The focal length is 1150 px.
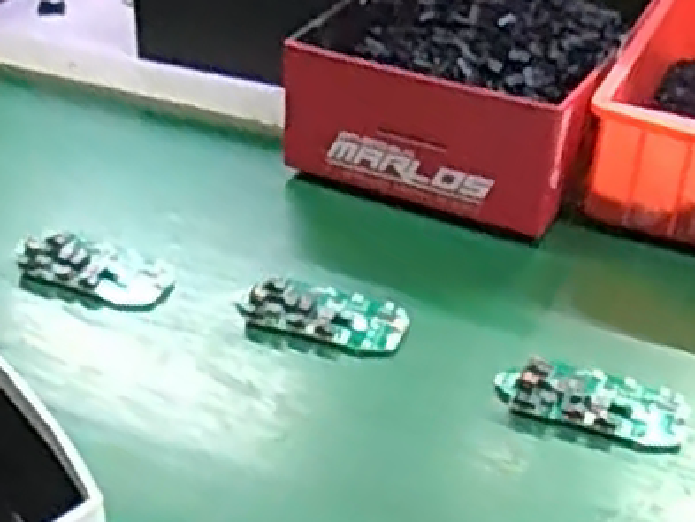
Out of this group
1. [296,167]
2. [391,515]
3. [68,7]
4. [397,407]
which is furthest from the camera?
[68,7]

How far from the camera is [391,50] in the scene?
0.818m

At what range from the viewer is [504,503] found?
55.0 centimetres

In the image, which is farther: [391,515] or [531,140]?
[531,140]

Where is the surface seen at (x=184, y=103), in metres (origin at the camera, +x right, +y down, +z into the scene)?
(-0.127, -0.123, 0.900)

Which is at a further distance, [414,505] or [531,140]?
[531,140]

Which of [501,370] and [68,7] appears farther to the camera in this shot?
[68,7]

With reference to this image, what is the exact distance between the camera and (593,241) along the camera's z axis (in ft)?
2.387

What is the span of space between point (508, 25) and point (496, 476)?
380 millimetres

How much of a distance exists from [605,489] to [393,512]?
10.5 centimetres

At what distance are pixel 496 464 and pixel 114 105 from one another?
0.497 metres

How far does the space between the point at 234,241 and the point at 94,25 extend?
1.145 feet

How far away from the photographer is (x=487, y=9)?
2.744ft

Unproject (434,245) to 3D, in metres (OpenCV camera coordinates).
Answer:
(0.055, -0.010, 0.728)

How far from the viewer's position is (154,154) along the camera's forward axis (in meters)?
0.853

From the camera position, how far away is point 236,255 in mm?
716

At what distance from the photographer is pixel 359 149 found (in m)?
0.752

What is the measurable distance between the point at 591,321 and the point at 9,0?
0.615 metres

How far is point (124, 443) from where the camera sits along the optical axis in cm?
56.0

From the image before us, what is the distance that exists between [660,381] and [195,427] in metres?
0.250

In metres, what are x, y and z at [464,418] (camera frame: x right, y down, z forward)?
(0.061, 0.083, 0.599)

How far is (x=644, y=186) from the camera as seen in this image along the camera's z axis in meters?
0.710

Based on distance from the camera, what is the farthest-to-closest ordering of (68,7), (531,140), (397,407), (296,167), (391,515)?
(68,7) > (296,167) > (531,140) > (397,407) > (391,515)
